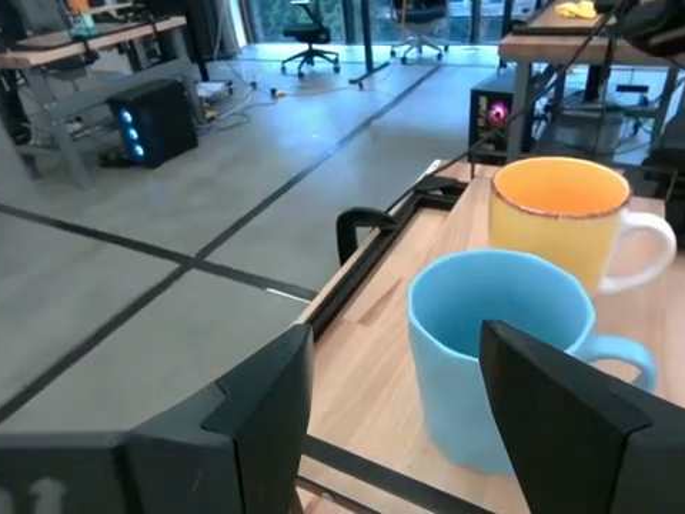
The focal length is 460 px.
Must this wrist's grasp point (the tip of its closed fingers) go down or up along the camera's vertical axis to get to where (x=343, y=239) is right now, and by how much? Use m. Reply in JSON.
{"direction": "up", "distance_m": 0.049}

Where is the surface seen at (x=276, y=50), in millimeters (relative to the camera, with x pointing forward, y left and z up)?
(5411, 772, 2401)

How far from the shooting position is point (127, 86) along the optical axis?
319.6cm

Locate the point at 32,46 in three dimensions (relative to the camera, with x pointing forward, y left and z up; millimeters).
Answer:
(2761, 1839, 1247)

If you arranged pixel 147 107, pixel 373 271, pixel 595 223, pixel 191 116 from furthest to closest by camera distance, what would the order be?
1. pixel 191 116
2. pixel 147 107
3. pixel 373 271
4. pixel 595 223

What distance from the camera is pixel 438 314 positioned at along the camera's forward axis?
10.02 inches

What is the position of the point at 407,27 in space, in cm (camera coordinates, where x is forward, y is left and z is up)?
(485.4, -68.4, 240.7)

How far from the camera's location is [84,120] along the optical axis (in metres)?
3.351

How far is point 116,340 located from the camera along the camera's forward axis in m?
1.840

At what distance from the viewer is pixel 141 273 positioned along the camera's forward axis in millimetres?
2205

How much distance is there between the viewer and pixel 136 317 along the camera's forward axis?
1.946m

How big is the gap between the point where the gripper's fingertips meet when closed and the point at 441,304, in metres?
0.152

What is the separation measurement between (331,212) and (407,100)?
199.3cm

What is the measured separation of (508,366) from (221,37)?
18.886 feet

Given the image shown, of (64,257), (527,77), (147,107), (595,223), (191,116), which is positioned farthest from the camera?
(191,116)

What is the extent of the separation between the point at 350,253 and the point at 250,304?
126.3 cm

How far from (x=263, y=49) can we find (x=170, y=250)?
154.94 inches

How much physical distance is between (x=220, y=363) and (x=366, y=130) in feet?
7.681

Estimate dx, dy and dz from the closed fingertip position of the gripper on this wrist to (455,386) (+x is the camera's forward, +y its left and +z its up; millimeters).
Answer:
(101, -40, -39)

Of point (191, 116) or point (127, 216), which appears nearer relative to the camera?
point (127, 216)

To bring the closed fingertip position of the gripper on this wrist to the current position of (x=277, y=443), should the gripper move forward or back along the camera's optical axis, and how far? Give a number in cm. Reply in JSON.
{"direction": "back", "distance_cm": 3.4}

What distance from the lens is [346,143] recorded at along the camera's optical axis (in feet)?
10.973

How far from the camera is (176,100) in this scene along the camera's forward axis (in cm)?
327.8

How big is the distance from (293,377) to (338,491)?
0.670 ft

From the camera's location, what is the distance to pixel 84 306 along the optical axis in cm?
204.8

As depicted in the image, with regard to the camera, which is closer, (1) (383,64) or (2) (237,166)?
(2) (237,166)

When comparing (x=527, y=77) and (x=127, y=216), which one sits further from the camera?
(x=127, y=216)
